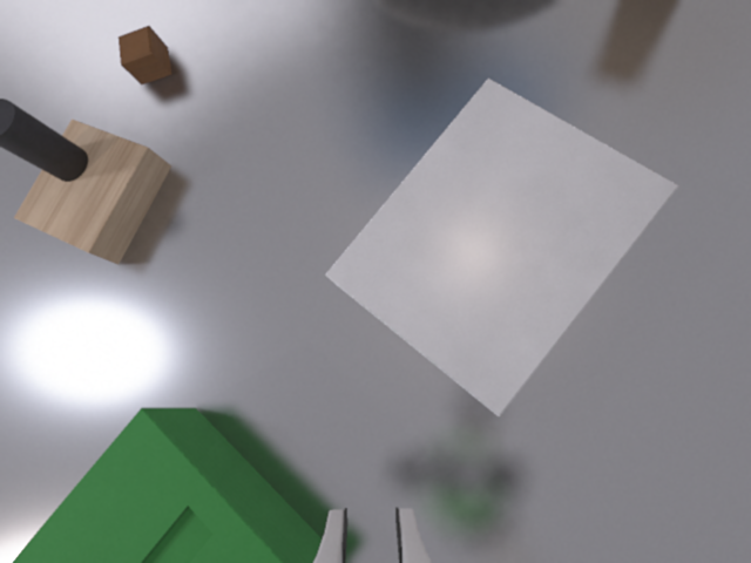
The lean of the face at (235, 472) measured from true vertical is 0°.
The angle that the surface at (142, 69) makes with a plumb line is 0°.
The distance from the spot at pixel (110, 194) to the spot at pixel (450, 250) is 21.9 cm.
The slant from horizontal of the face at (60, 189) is 0°.
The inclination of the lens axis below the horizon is 72°.
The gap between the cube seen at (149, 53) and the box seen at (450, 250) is 20.8 cm.
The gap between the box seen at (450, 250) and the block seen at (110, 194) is 15.0 cm.
